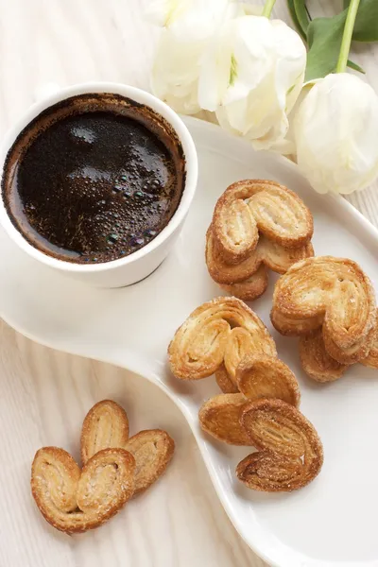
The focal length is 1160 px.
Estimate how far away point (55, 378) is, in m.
0.755
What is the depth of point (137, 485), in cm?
71.9
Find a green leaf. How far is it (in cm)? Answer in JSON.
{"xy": [325, 46], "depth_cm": 76.7}
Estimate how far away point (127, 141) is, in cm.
69.7
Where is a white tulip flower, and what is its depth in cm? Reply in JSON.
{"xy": [253, 78], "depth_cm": 68.7}
